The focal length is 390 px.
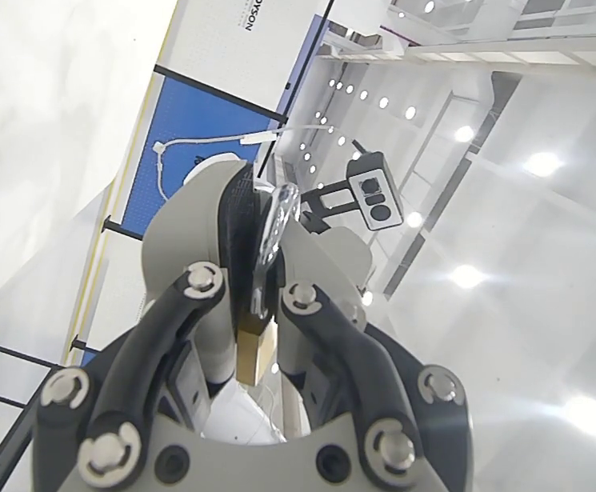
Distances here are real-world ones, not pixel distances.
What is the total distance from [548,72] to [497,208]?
9.602 feet

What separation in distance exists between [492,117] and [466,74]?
1.25 m

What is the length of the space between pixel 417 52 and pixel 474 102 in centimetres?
191.2

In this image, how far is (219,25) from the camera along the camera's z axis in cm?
272.4

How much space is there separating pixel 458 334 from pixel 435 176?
3.62 m

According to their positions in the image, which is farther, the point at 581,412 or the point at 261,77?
the point at 581,412

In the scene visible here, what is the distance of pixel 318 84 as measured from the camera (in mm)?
10845

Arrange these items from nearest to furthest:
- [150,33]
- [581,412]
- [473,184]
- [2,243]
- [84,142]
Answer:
1. [2,243]
2. [84,142]
3. [150,33]
4. [581,412]
5. [473,184]

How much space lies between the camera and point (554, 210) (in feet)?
24.06

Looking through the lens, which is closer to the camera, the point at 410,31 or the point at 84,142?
the point at 84,142

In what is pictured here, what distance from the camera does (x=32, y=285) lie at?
2416mm

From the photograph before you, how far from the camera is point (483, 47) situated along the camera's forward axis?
782.0 cm

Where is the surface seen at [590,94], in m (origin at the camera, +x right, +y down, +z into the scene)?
(5.381, -2.769, 6.957)

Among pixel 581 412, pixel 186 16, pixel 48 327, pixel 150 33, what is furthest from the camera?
pixel 581 412

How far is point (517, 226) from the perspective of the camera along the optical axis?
785.6cm

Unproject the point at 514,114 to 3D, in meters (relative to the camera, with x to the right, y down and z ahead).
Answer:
(4.677, -2.815, 8.246)

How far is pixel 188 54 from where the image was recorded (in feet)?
9.27

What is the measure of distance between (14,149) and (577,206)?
27.960ft

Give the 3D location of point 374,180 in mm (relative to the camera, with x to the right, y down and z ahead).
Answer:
(66, -56, 331)

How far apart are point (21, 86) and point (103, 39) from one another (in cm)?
14.3

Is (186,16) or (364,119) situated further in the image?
(364,119)

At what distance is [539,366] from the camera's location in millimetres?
7163

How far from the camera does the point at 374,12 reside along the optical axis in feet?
28.51
